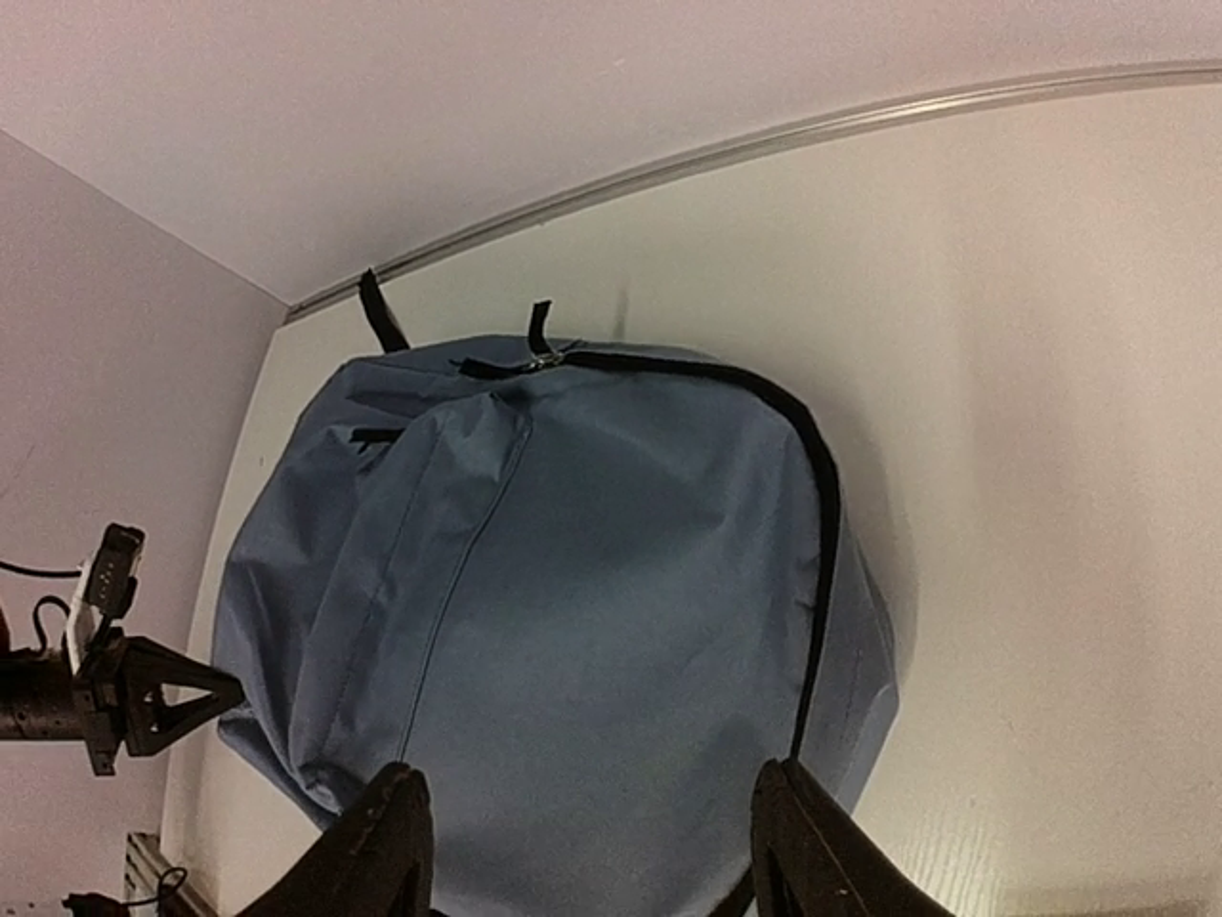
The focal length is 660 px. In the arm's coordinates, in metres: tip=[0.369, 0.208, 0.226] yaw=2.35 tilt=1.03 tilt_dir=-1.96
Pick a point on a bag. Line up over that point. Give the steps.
Bag: at (617, 501)
Where the gripper would land: (856, 751)
Gap right in the picture ~ -0.086 m
Gap up in the picture ~ 0.115 m
Picture right, in the arm's axes = (cos(yaw), sin(yaw)) = (cos(2.35), sin(2.35)) = (-0.703, 0.711)
Picture up, in the arm's axes = (-sin(yaw), cos(yaw)) = (-0.711, -0.703)
Move = gap right * picture right + gap up * picture up = -0.086 * (-0.703, 0.711) + 0.115 * (-0.711, -0.703) = (-0.021, -0.142) m
Target = tip + move = (0.369, 0.208) + (-0.021, -0.142) = (0.348, 0.066) m
Distance to move = sqrt((-0.021)**2 + (-0.142)**2) = 0.144 m
Lined up already (within 0.02 m)? 0.144 >= 0.02, so no
